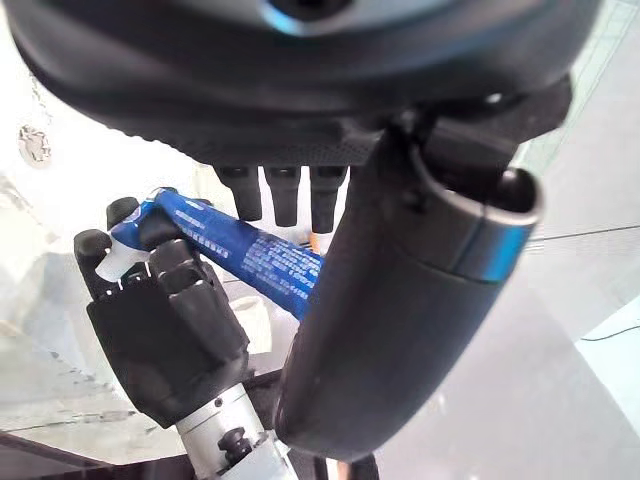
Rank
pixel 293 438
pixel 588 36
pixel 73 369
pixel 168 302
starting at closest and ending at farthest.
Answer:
pixel 588 36
pixel 293 438
pixel 168 302
pixel 73 369

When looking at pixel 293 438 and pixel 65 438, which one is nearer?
pixel 293 438

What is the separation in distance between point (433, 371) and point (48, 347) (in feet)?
1.01

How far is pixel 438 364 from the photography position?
65mm

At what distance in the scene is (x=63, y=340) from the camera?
0.846 ft

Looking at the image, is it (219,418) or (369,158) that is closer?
(369,158)

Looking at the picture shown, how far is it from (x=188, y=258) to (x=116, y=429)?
1.059 feet

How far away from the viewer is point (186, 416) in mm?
198

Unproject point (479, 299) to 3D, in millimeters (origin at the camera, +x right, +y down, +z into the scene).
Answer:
(30, 9, 56)

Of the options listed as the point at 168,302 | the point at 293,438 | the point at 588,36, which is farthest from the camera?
the point at 168,302

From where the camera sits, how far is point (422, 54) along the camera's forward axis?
1.57 inches

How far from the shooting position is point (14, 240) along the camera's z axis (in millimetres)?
215

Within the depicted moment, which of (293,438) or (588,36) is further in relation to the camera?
(293,438)

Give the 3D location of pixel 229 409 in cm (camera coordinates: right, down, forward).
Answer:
(-6.2, 10.8, 20.4)

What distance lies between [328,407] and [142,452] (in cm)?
53.3

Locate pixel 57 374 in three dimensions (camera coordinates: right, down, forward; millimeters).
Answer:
(-221, 104, 251)

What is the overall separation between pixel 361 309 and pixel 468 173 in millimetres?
33

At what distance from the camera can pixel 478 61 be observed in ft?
0.13

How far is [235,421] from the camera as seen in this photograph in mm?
203

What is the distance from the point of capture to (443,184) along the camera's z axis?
0.05 metres

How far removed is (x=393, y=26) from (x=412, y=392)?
0.07 metres

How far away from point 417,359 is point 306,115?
53mm

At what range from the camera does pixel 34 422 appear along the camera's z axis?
0.32 meters
